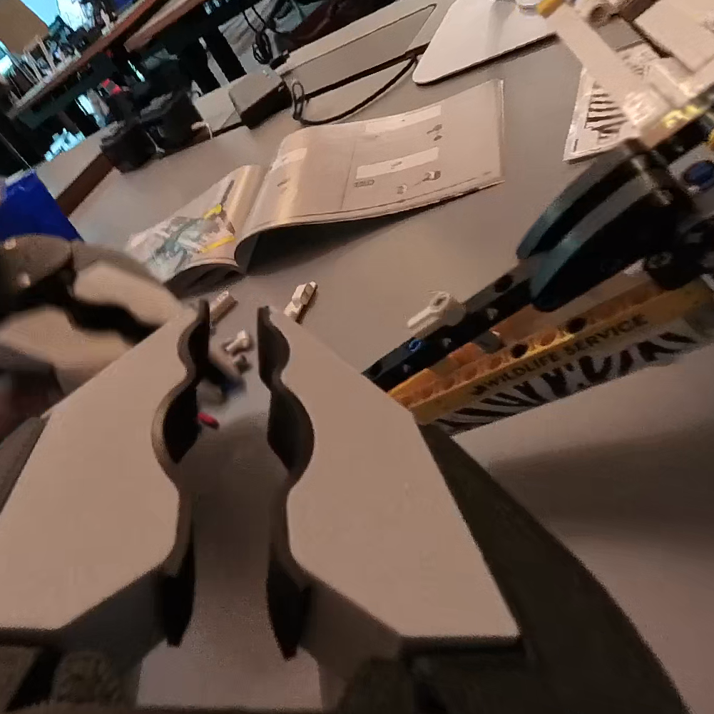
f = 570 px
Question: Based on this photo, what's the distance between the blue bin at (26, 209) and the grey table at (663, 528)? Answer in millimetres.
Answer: 636

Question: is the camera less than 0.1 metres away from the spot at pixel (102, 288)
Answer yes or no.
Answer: No.

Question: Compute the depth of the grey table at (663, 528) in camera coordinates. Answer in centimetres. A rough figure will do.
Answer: 19

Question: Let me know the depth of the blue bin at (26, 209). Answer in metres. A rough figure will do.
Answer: 0.58

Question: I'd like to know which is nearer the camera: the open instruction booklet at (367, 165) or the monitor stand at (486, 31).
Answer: open instruction booklet

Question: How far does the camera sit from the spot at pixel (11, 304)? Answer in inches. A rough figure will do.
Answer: 9

